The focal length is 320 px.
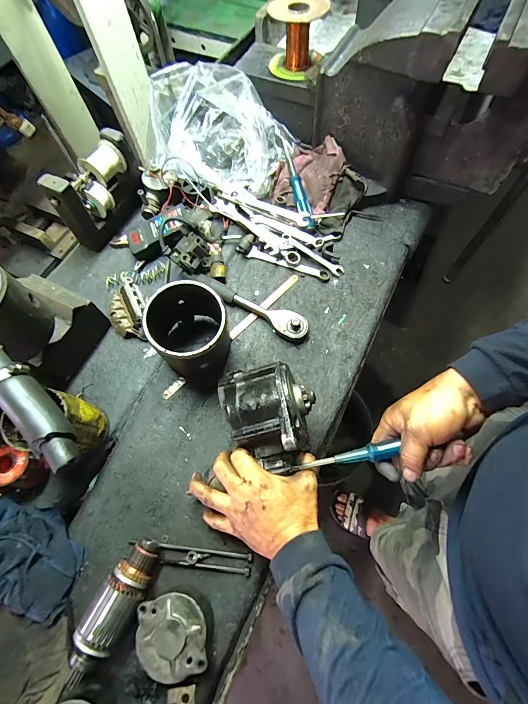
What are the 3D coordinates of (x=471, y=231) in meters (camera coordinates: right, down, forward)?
(0.836, -0.487, 1.282)

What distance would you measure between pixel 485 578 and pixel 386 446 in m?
0.139

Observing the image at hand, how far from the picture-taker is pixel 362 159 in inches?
23.10

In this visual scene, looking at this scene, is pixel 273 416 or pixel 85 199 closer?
pixel 273 416

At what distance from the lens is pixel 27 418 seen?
0.248 meters

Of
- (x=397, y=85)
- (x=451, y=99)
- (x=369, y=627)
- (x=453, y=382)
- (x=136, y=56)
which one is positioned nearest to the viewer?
(x=369, y=627)

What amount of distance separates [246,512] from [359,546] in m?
0.939

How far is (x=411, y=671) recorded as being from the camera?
25.2 centimetres

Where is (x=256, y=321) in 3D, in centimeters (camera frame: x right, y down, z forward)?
(-1.4, -5.2, 54.8)

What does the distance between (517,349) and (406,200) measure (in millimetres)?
421

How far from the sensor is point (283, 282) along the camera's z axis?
0.576 meters

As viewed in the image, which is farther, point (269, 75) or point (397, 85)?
point (269, 75)

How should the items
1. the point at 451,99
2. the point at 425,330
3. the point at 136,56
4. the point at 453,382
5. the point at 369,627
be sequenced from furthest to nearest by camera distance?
1. the point at 425,330
2. the point at 136,56
3. the point at 451,99
4. the point at 453,382
5. the point at 369,627

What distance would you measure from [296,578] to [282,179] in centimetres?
62.4

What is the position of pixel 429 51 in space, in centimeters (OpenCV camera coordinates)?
(20.6, -37.6, 39.6)

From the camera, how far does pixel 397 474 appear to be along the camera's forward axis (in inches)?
14.36

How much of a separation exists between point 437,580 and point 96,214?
776mm

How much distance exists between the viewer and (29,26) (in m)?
0.735

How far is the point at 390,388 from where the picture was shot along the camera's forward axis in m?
1.292

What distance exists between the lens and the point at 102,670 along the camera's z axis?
1.241ft

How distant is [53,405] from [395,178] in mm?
639

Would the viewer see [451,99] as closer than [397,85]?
No

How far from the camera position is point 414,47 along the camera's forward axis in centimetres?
40.4
